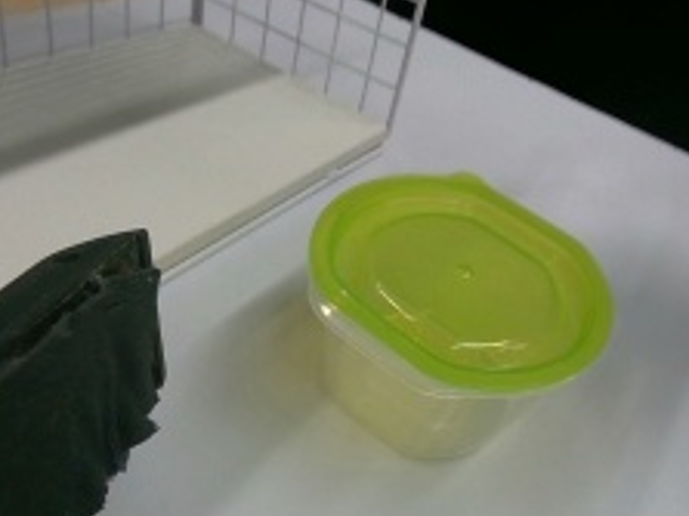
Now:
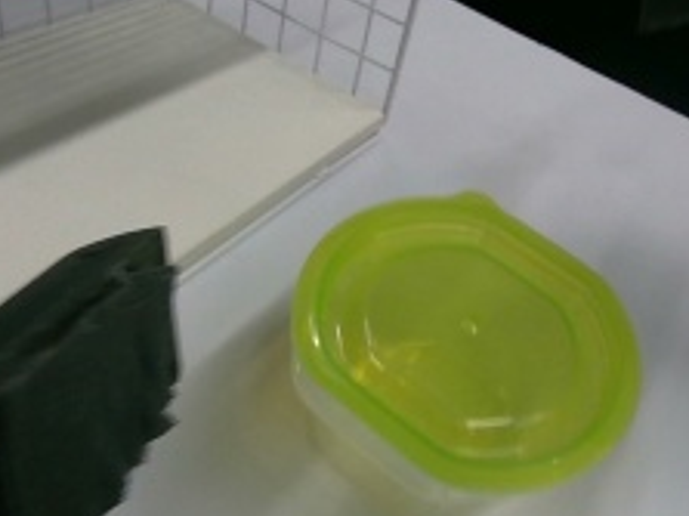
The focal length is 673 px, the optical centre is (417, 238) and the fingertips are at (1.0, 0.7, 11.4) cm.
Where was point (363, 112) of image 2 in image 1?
[368, 126]
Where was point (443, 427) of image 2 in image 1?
[438, 344]
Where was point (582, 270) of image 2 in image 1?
[561, 235]
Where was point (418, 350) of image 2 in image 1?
[418, 289]
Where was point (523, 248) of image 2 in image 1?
[509, 217]
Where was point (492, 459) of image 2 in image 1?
[481, 368]
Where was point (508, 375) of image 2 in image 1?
[495, 310]
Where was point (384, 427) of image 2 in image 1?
[388, 338]
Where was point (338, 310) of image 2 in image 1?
[348, 256]
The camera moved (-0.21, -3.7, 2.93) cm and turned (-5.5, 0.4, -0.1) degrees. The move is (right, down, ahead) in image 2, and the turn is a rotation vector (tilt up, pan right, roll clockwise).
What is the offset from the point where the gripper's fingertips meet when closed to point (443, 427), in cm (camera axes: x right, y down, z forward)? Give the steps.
In image 1: (438, 344)
Lens distortion: small
Corrected for the turn = (438, 344) rotated by (5.5, -0.4, 0.1) degrees = (433, 279)
Disparity in y = 279 − 427 = -148 px
Pixels from centre = 279 − 238 = 41 px
Depth = (focal length × move down − pixels from centre × move ahead) ÷ disparity = (673 × (-3.7) − 41 × 2.93) ÷ (-148) = (-2490.1 − 120.13) ÷ (-148) = -2610.23 ÷ (-148) = 17.6 cm
Right of the camera = (x − centre x) × depth ÷ focal length = (443 − 417) × 17.6 ÷ 673 = 0.7 cm
Down from the camera = (y − centre y) × depth ÷ focal length = (427 − 238) × 17.6 ÷ 673 = 4.9 cm
Offset = (right, down, depth) − fingertips = (0.7, 4.9, 17.6) − (1.0, 0.7, 11.4) = (-0.3, 4.2, 6.2) cm
Between the fingers? no
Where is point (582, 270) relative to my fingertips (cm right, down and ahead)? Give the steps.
In image 1: (561, 235)
Lens distortion: small
Corrected for the turn = (561, 235) rotated by (5.5, -0.4, 0.1) degrees = (557, 170)
Disparity in y = 170 − 270 = -100 px
Pixels from centre = 170 − 238 = -68 px
Depth = (focal length × move down − pixels from centre × move ahead) ÷ disparity = (673 × (-3.7) − (-68) × 2.93) ÷ (-100) = (-2490.1 − (-199.24)) ÷ (-100) = -2290.86 ÷ (-100) = 22.9 cm
Right of the camera = (x − centre x) × depth ÷ focal length = (582 − 417) × 22.9 ÷ 673 = 5.6 cm
Down from the camera = (y − centre y) × depth ÷ focal length = (270 − 238) × 22.9 ÷ 673 = 1.1 cm
Offset = (right, down, depth) − fingertips = (5.6, 1.1, 22.9) − (1.0, 0.7, 11.4) = (4.6, 0.4, 11.5) cm
Between the fingers? no
